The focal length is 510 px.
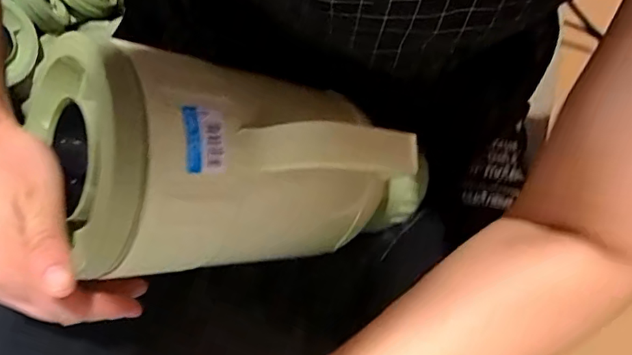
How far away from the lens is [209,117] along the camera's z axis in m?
0.27

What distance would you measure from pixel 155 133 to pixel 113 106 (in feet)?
0.08

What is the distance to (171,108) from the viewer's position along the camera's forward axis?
25.3cm

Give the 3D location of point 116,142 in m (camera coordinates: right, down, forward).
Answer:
(-0.091, -0.016, 0.225)

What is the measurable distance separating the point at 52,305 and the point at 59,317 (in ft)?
0.05

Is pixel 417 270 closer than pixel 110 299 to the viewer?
No

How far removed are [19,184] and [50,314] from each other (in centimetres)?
7.7

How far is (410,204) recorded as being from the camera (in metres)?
0.44

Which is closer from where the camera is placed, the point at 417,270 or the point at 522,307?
the point at 522,307

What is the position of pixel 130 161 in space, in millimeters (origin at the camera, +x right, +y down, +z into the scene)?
(-87, -8, 230)

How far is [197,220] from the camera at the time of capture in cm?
27.2

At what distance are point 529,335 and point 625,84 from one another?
0.445 ft

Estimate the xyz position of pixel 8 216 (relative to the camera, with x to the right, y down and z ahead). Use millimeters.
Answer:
(-159, 19, 242)

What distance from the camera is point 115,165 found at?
8.85 inches

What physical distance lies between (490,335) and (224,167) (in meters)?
0.17

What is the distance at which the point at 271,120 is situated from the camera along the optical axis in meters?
0.31

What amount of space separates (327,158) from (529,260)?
4.85 inches

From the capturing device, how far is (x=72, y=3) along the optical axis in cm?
85.4

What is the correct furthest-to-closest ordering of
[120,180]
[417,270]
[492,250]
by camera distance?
[417,270], [492,250], [120,180]

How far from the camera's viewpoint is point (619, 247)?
0.28 metres

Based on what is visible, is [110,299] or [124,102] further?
[110,299]

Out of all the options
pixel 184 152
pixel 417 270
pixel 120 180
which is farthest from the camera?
pixel 417 270

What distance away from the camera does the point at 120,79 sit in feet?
0.78
